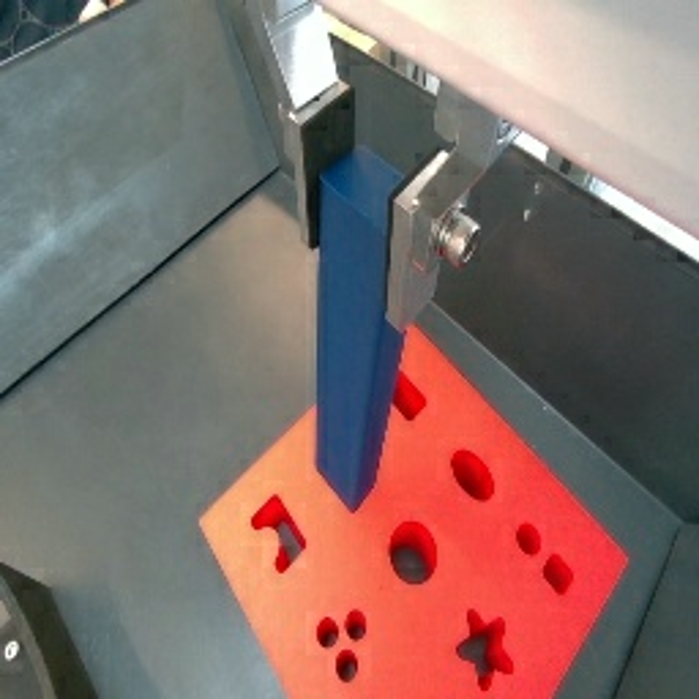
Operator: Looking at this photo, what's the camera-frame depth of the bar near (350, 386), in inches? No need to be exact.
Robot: Approximately 7 in.
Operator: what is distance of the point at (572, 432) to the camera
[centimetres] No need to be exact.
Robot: 40 cm or so.
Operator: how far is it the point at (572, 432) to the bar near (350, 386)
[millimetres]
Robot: Roughly 317 mm in a straight line.
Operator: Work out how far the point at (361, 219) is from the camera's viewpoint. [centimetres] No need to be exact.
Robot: Somewhere near 13 cm.
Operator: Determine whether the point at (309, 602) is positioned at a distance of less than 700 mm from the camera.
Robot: yes
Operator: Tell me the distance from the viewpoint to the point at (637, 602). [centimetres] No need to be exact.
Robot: Approximately 34 cm.
